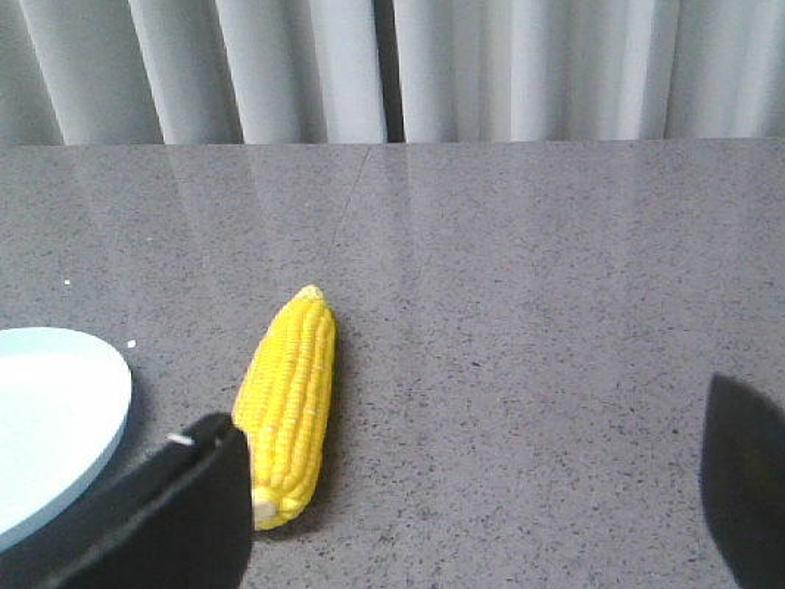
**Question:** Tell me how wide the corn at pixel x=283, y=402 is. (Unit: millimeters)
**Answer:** Roughly 48 mm.

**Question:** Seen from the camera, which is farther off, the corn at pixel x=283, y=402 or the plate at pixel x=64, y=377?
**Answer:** the plate

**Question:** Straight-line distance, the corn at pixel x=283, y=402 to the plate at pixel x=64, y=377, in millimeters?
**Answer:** Approximately 175 mm.

